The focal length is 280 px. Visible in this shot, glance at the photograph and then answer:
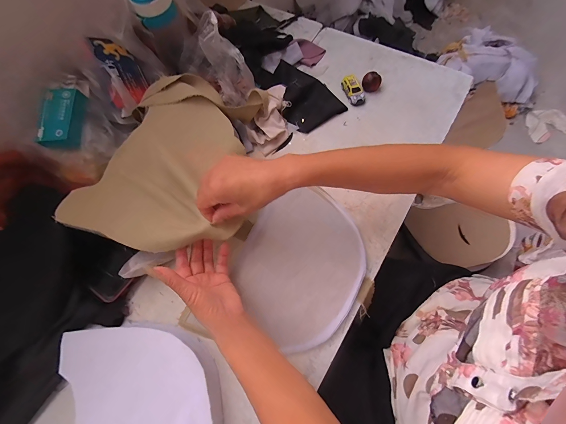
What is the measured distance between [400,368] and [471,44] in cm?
114.8

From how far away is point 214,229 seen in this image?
1.188ft

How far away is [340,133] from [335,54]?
0.647ft

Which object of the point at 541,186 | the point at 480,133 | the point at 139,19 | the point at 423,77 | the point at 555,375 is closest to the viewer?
the point at 555,375

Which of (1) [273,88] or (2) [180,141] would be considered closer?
(2) [180,141]

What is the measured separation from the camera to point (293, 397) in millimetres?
300

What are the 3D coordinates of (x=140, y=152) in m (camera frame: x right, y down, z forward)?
(-0.216, -0.090, 0.416)

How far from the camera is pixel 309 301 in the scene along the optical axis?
40.4 centimetres

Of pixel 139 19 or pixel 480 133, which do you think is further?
pixel 480 133

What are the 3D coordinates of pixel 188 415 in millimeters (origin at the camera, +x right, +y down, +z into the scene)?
(-120, 261, 351)

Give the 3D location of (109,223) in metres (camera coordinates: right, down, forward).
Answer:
(-0.247, 0.017, 0.391)

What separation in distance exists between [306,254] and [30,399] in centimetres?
44.7

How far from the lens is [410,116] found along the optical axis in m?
0.517

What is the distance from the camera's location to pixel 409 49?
1014 mm

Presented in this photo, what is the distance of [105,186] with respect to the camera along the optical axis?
15.71 inches

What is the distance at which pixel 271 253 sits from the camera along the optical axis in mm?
436

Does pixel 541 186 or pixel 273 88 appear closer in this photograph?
pixel 541 186

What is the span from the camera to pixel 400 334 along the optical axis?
0.479 metres

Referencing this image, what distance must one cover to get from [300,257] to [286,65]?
41.1cm

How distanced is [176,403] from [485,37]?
138.0 centimetres

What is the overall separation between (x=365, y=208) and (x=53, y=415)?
0.559 meters

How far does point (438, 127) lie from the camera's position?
502 millimetres

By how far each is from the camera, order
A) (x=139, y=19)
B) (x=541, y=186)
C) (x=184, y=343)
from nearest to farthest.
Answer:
(x=541, y=186), (x=184, y=343), (x=139, y=19)
